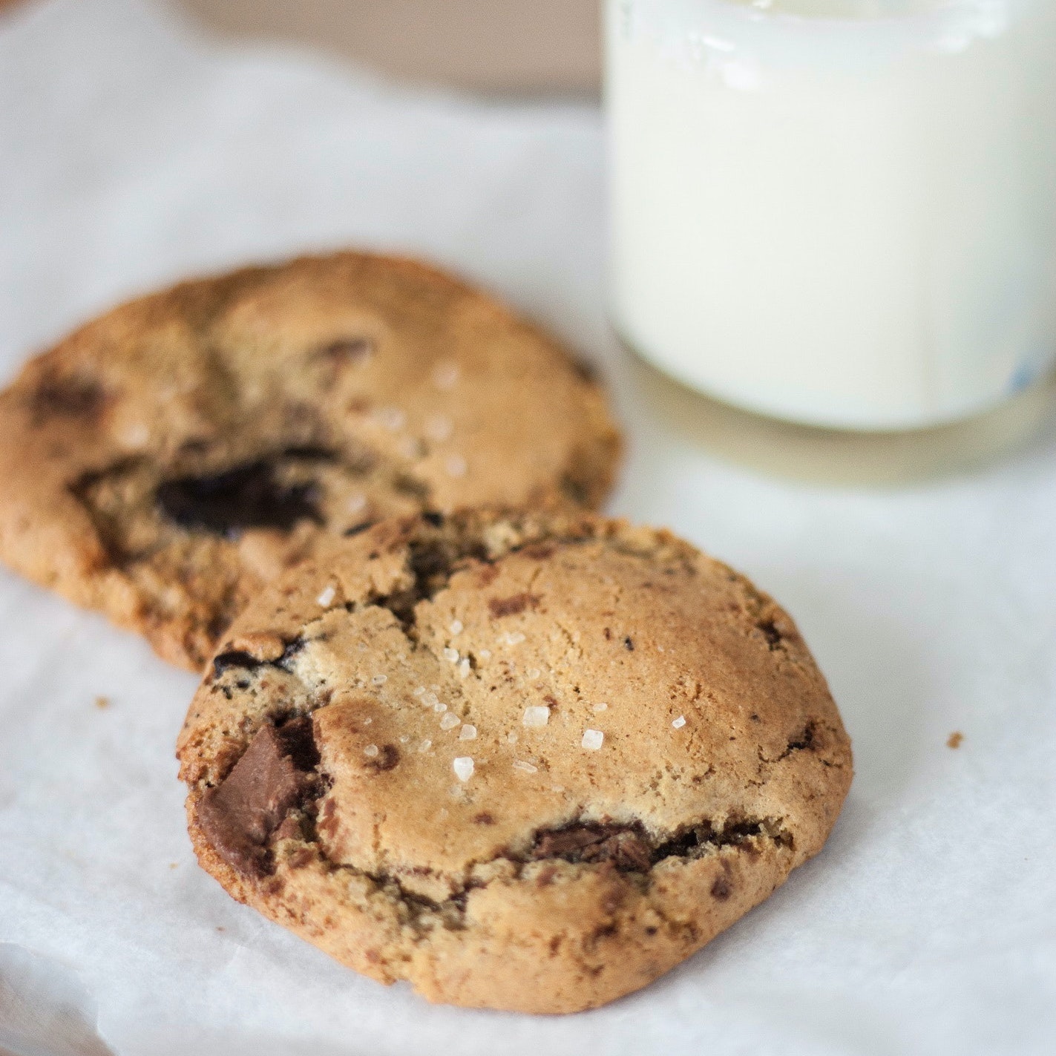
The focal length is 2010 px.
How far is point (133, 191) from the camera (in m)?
0.382
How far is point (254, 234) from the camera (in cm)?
37.5
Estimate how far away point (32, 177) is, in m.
0.383
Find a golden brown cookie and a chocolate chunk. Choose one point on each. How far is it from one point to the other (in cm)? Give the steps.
Golden brown cookie: pixel (511, 755), depth ~ 24.8 cm
Chocolate chunk: pixel (237, 501), depth ~ 29.7 cm
Offset across the image ~ 5.2 cm
Depth offset = 29.7 - 24.8 = 4.9 cm
Distance = sqrt(offset across the image**2 + depth offset**2) = sqrt(5.2**2 + 4.9**2) = 7.1 cm
